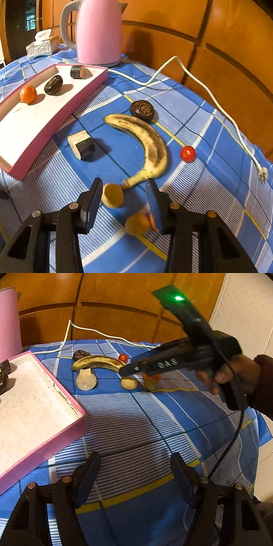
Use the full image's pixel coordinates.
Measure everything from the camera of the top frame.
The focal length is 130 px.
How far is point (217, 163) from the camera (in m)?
0.193
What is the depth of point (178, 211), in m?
0.067
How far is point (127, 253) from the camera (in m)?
0.109
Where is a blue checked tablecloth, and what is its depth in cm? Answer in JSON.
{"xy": [221, 167], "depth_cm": 18.9}
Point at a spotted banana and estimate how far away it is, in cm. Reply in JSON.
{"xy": [147, 144], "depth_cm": 17.3}
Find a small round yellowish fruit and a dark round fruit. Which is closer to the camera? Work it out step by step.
Small round yellowish fruit: pixel (113, 195), depth ≈ 13.1 cm
Dark round fruit: pixel (142, 110), depth ≈ 21.1 cm
Compare the depths: 13.1 < 21.1
Closer: small round yellowish fruit
